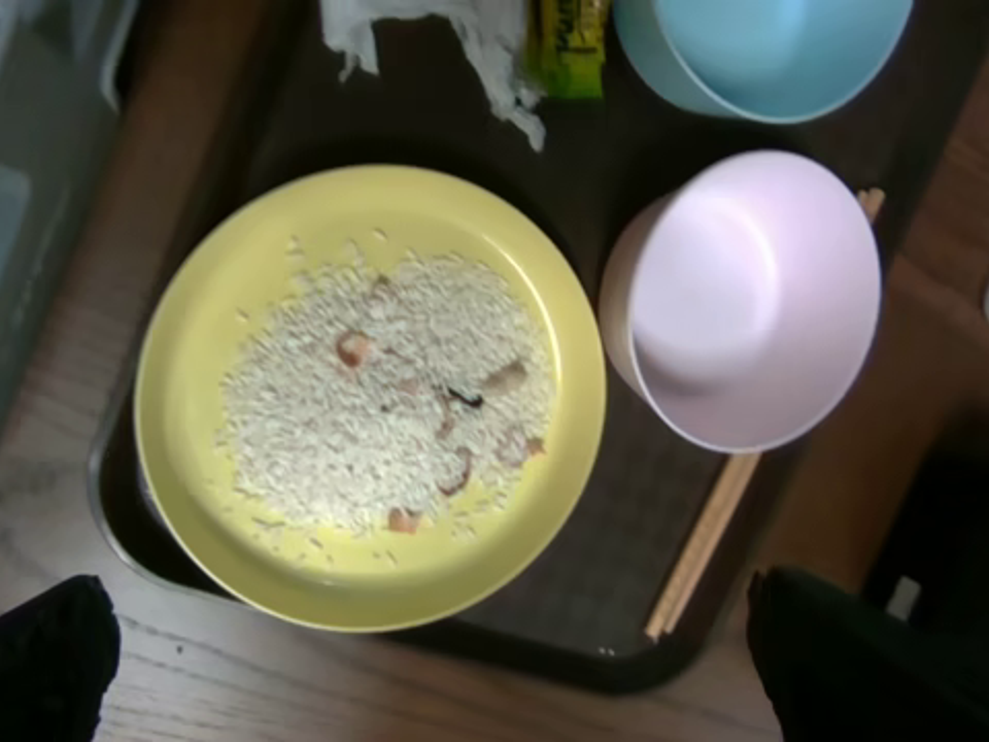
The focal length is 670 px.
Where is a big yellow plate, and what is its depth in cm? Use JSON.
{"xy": [202, 328], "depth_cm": 25.3}
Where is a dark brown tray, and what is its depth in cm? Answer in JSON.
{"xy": [584, 567], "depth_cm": 32.1}
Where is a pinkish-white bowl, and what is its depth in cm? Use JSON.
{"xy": [746, 299], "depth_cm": 31.3}
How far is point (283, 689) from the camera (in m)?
0.295
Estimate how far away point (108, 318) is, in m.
0.250
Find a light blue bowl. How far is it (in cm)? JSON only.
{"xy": [763, 50], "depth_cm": 29.4}
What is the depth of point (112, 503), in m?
0.261
